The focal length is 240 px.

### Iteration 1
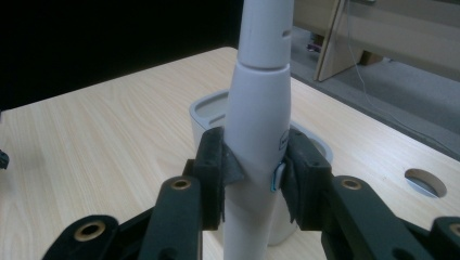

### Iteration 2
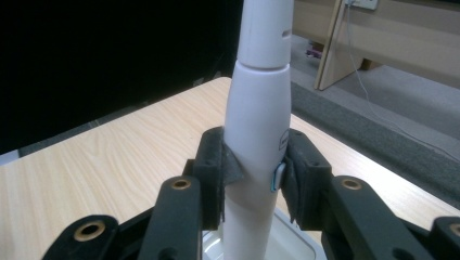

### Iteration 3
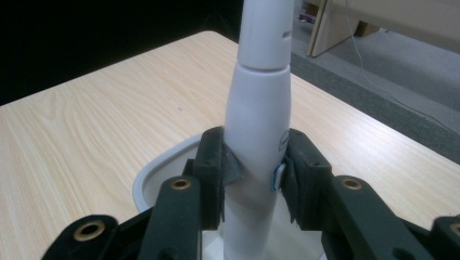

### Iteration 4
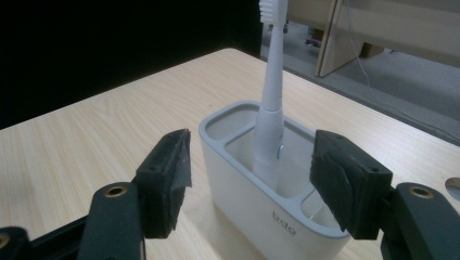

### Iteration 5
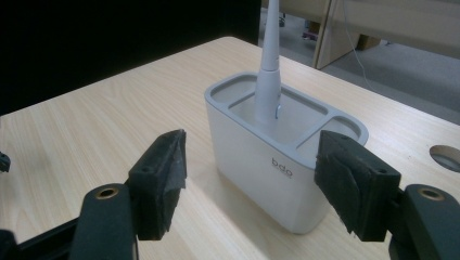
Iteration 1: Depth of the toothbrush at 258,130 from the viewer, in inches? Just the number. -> 3.2
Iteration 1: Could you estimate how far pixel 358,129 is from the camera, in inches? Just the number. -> 16.1
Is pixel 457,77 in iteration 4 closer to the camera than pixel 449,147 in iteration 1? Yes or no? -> no
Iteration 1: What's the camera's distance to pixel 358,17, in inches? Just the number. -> 55.3
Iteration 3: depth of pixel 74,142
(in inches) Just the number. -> 12.3
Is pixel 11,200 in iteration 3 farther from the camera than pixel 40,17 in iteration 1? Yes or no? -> no
